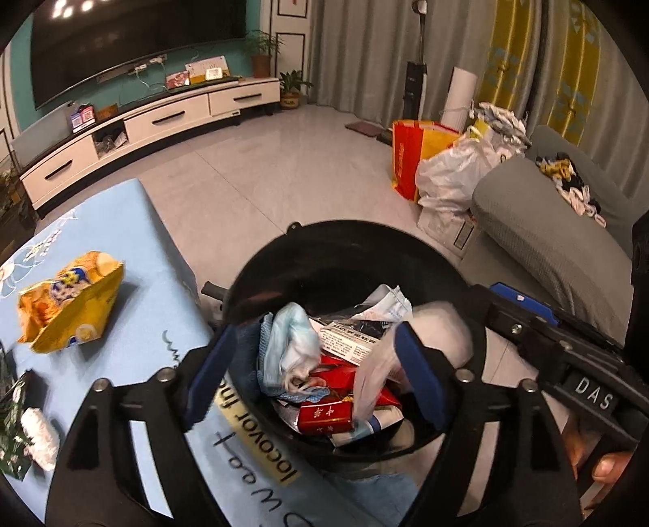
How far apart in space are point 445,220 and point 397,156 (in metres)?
0.395

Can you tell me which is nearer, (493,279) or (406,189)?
(493,279)

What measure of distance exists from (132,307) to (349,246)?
0.739ft

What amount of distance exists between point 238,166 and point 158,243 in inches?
42.76

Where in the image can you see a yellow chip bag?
[69, 300]

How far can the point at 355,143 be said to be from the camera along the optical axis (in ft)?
4.851

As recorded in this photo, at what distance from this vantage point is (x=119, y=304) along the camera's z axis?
0.580 ft

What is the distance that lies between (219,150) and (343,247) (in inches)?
54.79

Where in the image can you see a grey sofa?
(547, 235)

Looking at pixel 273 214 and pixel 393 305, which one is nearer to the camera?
pixel 393 305

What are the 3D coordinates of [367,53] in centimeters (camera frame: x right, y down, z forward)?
(44.0, -170.7, 148.6)

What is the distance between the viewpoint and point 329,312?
0.998ft

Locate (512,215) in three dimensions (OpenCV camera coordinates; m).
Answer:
(0.431, -0.098, 0.409)

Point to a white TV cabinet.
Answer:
(162, 121)

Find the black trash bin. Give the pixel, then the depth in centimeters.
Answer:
[344,228], 25.3 centimeters

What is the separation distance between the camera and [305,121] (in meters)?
1.745

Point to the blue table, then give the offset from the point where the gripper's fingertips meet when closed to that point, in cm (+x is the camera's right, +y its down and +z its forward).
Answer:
(121,227), offset (-24.1, -7.7, 11.2)

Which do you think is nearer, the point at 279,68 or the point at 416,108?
the point at 416,108

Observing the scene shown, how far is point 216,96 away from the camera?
4.465 ft

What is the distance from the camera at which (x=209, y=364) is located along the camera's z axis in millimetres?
78

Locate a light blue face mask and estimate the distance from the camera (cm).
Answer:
(290, 344), 25.9 cm

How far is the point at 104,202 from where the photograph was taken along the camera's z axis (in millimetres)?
275

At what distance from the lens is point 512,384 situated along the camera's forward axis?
503mm
